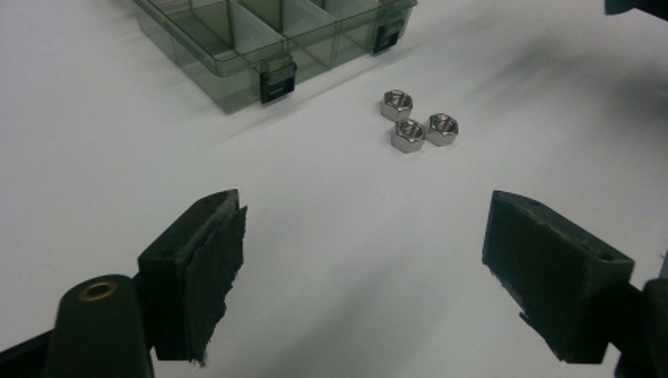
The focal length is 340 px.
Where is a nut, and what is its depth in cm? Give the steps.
Pixel: (413, 128)
Edges: (391, 135), (424, 135)
Span in the image = 424 - 391 = 33 px
Actual span ≈ 2.3 cm
Distance from the camera = focal length × actual span / span in the image = 340 × 2.3 / 33 = 23.7 cm
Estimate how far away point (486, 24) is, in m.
0.368
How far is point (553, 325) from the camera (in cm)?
7.4
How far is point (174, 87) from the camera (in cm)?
24.4
